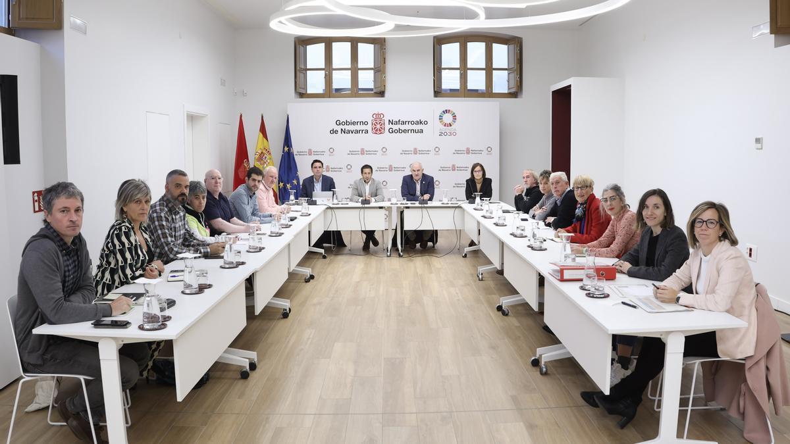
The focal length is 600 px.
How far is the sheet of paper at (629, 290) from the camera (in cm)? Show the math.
Opposite edges: (612, 290), (652, 289)
Real size ≈ 22.3 cm
Size in pixels = √((652 - 612)² + (290 - 289)²) = 40 px
Distance = focal length × real size / size in pixels = 600 × 22.3 / 40 = 334.5 cm
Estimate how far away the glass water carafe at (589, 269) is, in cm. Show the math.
Opposite edges: (587, 248), (584, 290)
Real size ≈ 23.5 cm
Size in pixels = √((587 - 584)² + (290 - 248)²) = 42 px
Distance = focal length × real size / size in pixels = 600 × 23.5 / 42 = 335.7 cm
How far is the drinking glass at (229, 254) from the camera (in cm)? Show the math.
Opposite edges: (226, 243), (229, 268)
Real size ≈ 16.8 cm
Size in pixels = √((229 - 226)² + (268 - 243)²) = 25 px
Distance = focal length × real size / size in pixels = 600 × 16.8 / 25 = 403.2 cm
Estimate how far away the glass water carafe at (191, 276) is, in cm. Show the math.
Opposite edges: (190, 258), (190, 294)
Real size ≈ 20.1 cm
Size in pixels = 294 - 258 = 36 px
Distance = focal length × real size / size in pixels = 600 × 20.1 / 36 = 335.0 cm
